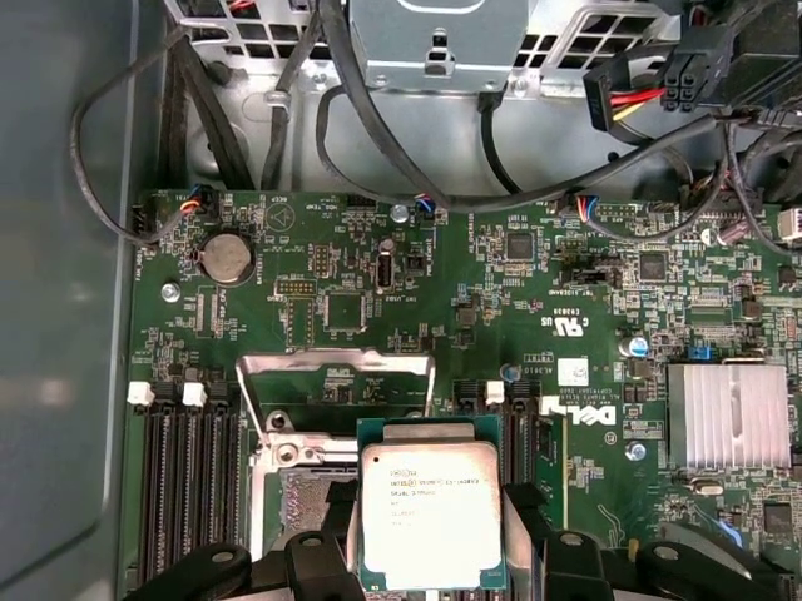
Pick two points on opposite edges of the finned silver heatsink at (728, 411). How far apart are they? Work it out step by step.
True size ≈ 4.1 cm
Edges: (727, 365), (730, 467)
Apparent size = √((730 - 727)² + (467 - 365)²) = 102 px
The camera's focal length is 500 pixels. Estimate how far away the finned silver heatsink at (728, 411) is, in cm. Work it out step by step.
Distance from the camera = focal length · true size / apparent size = 500 · 4.1 / 102 = 20.1 cm
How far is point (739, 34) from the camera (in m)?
0.143
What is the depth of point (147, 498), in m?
0.196
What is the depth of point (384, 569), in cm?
13.8
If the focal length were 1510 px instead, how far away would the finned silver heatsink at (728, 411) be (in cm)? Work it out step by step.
Distance from the camera = focal length · true size / apparent size = 1510 · 4.1 / 102 = 60.7 cm
